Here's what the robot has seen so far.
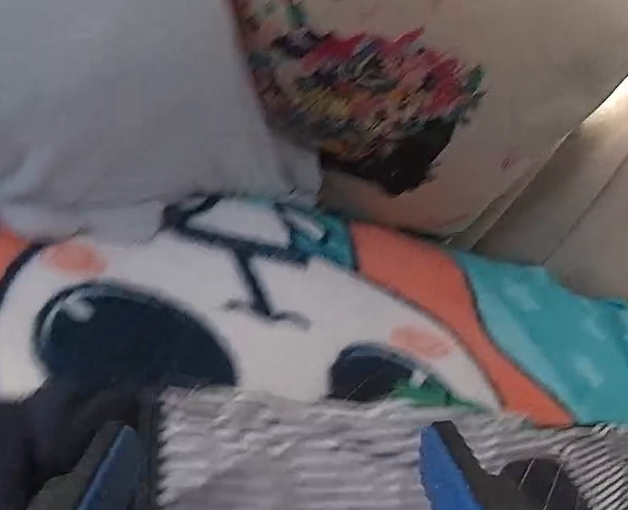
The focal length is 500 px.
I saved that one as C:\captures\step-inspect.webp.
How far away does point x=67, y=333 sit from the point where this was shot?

21.2 cm.

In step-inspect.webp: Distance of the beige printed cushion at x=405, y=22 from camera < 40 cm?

Yes.

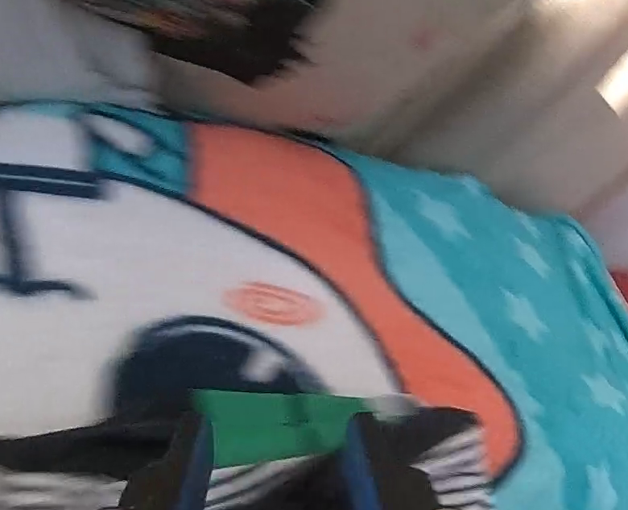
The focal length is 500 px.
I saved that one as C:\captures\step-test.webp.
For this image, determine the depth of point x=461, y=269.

38.2 cm.

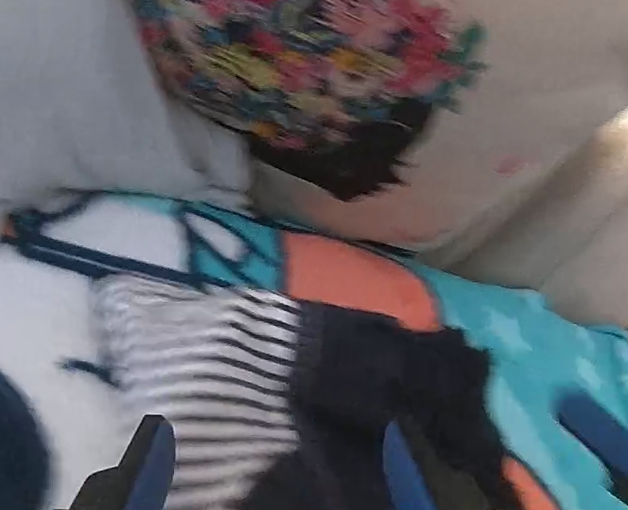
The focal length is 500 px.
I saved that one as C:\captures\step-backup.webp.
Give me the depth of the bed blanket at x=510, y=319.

43.3 cm.

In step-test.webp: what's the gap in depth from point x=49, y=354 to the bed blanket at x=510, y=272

27.9 cm.

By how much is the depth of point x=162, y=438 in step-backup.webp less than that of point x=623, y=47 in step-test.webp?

30.7 cm.

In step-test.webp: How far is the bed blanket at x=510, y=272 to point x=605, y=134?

32.6 cm.

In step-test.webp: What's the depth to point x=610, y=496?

31.3 cm.

